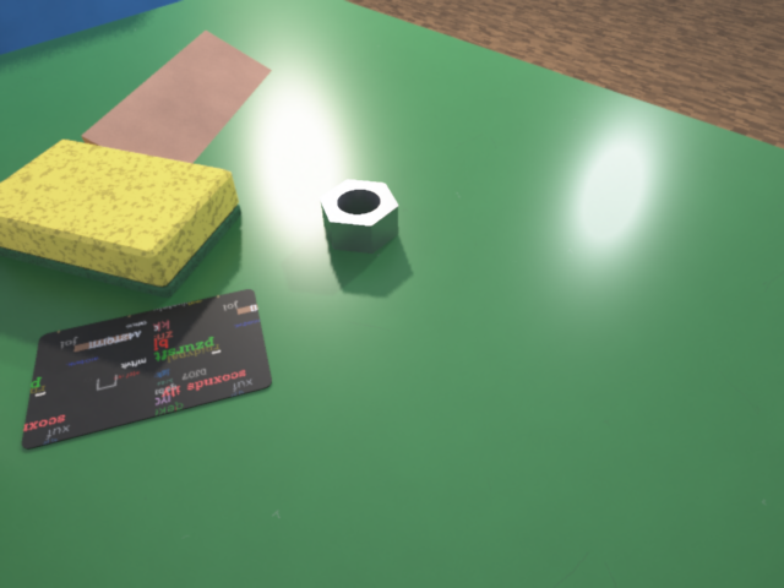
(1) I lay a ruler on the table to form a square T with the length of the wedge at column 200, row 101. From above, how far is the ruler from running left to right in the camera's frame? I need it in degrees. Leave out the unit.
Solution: 14
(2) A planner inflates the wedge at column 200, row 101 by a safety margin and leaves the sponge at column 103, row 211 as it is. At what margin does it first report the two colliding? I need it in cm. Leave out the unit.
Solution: 0.5
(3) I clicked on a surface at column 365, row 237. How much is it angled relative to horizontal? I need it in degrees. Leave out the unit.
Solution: 90
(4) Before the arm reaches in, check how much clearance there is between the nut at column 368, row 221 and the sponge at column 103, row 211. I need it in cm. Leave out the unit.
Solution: 4.3
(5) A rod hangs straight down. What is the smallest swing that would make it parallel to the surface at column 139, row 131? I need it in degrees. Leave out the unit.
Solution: 61
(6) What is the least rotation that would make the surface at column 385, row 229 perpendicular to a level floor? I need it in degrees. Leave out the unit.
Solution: 0
